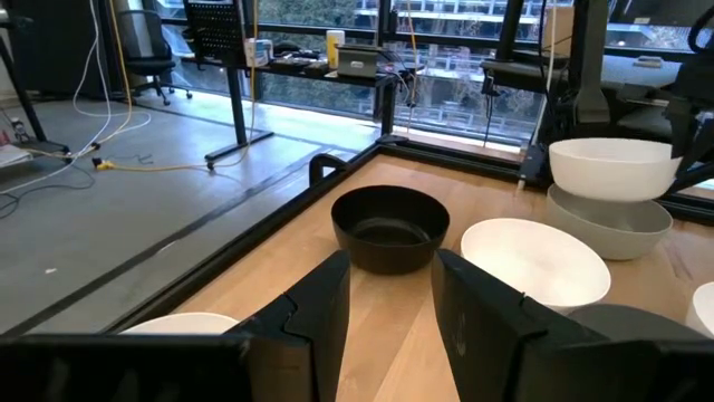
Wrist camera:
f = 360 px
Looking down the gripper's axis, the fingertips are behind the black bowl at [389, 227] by 40.9 cm.
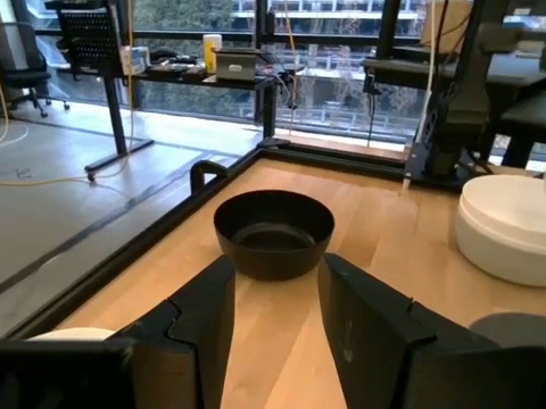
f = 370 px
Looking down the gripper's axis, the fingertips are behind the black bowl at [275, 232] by 40.9 cm.
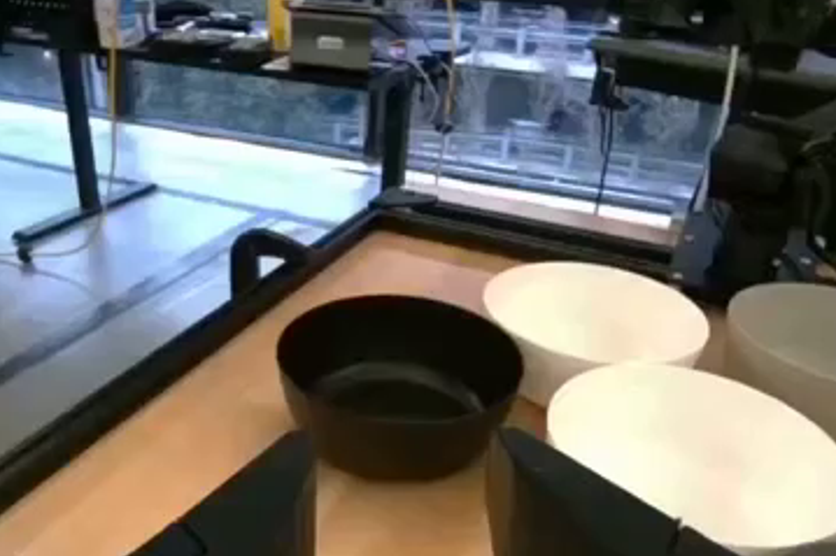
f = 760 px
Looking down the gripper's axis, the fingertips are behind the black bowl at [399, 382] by 40.9 cm.
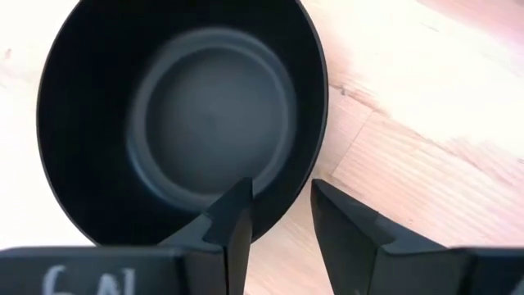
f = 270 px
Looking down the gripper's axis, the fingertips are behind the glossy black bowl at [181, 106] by 9.5 cm.
